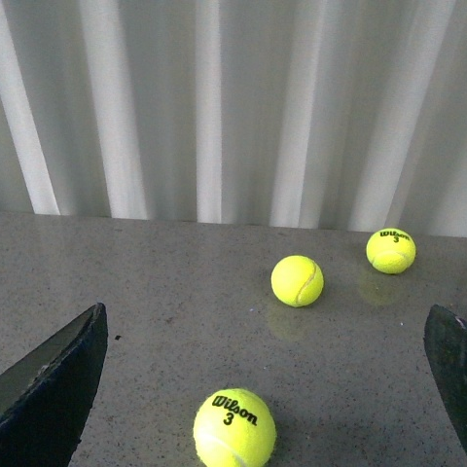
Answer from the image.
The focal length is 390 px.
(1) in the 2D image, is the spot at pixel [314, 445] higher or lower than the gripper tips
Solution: Lower.
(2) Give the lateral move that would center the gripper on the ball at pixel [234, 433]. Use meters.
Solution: 0.003m left.
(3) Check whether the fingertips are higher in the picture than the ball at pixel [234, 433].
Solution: Yes.
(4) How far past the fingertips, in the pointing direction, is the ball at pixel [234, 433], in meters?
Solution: Approximately 0.105m.
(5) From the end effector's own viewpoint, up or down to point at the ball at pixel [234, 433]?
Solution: Down.
